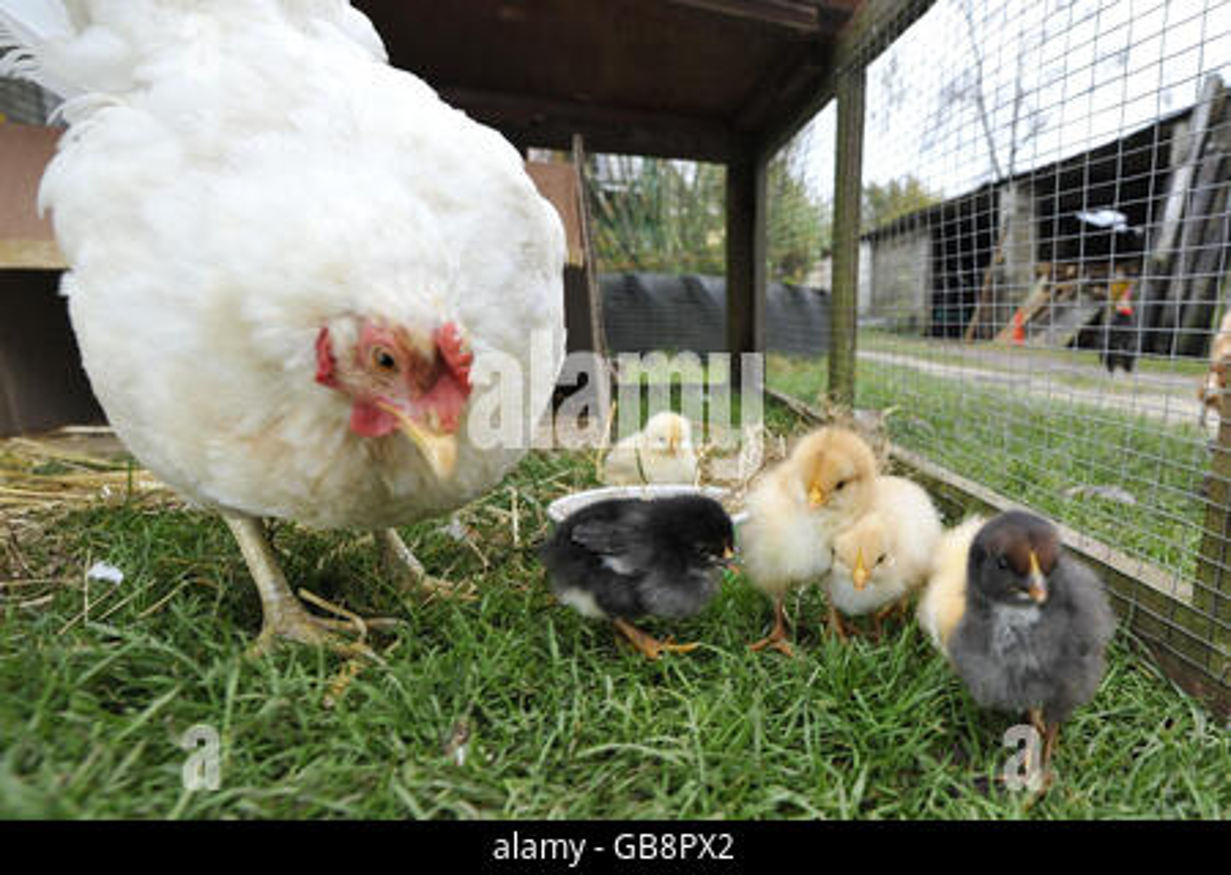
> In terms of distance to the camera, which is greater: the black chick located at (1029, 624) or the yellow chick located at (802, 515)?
The farther one is the yellow chick.
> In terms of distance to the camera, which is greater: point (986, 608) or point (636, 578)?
The farther one is point (636, 578).
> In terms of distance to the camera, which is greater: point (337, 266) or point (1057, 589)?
The farther one is point (1057, 589).
